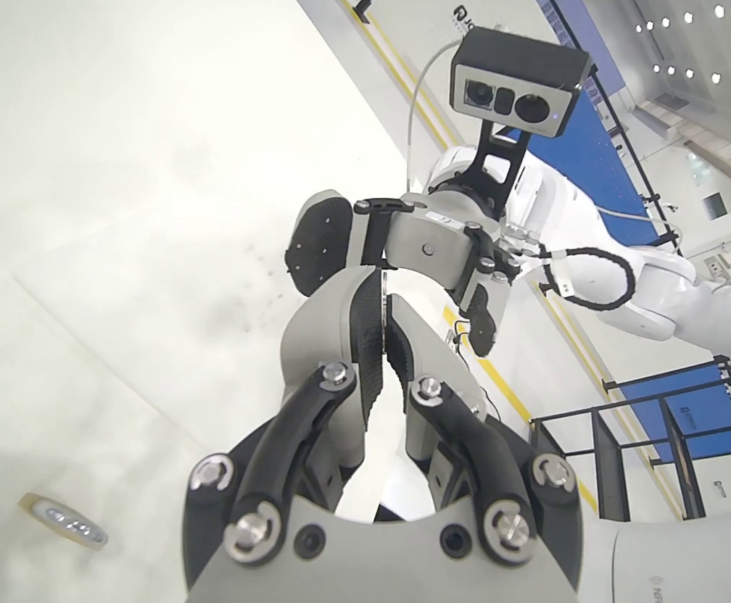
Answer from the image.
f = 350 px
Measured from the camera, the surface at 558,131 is 17.5 cm away.
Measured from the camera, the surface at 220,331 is 29.9 cm away.
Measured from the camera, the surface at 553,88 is 15.7 cm away.
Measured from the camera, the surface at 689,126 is 415.9 cm away.
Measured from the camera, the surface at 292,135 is 46.1 cm away.
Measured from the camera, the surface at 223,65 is 41.4 cm away.
